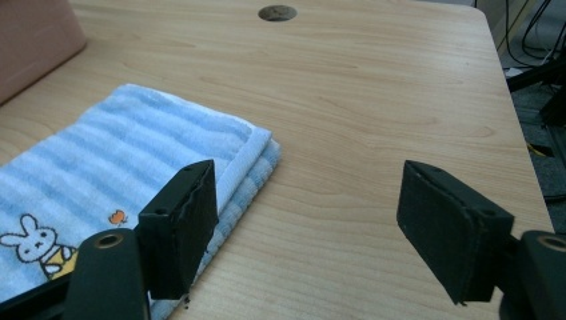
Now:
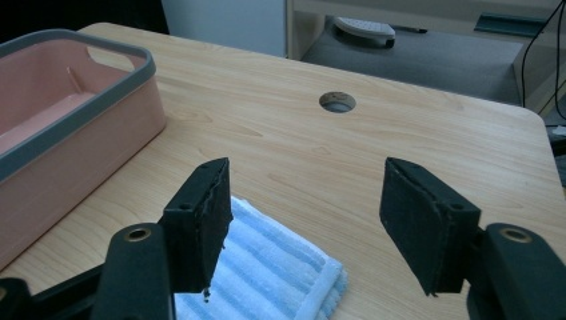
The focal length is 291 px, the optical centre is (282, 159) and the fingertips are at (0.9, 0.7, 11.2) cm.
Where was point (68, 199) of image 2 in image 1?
out of view
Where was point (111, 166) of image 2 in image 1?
[15, 80]
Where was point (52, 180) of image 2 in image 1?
out of view
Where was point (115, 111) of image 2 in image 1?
[3, 6]
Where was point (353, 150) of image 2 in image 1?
[292, 50]
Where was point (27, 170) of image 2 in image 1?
out of view
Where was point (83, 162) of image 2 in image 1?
out of view
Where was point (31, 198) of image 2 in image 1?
out of view
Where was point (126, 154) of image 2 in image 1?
[34, 69]
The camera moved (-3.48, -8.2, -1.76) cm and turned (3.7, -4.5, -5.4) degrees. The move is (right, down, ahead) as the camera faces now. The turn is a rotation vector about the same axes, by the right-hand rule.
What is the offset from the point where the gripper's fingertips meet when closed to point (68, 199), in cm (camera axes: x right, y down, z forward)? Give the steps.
Same point in image 1: out of view, so can't triangulate
Depth ≈ 26.7 cm
Right of the camera ≈ -19.8 cm
Down from the camera ≈ 3.7 cm
From the fingertips = (right, down, depth) - fingertips = (-19.8, 3.7, 26.7) - (0.9, 0.7, 11.2) = (-20.7, 3.0, 15.5) cm
Would closing now pinch that exact spot? no
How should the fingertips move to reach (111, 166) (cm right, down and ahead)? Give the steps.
Same point in image 1: (15, 80)
Lens distortion: small
Without the rotation = (15, 80) rotated by (-3.7, 4.5, 5.4) degrees = (65, 82)
Parallax in y = 82 - 166 = -84 px
Pixels from centre = 82 - 159 = -77 px
Depth = (focal length × move down - pixels from centre × move ahead) / parallax = (291 × (-8.2) - (-77) × (-1.76)) / (-84) = (-2386.2 - 135.52) / (-84) = -2521.72 / (-84) = 30.0 cm
Right of the camera = (x - centre x) × depth / focal length = (111 - 282) × 30.0 / 291 = -17.6 cm
Down from the camera = (y - centre y) × depth / focal length = (166 - 159) × 30.0 / 291 = 0.7 cm
From the fingertips = (right, down, depth) - fingertips = (-17.6, 0.7, 30.0) - (0.9, 0.7, 11.2) = (-18.5, 0.0, 18.8) cm
Would closing now pinch that exact spot? no
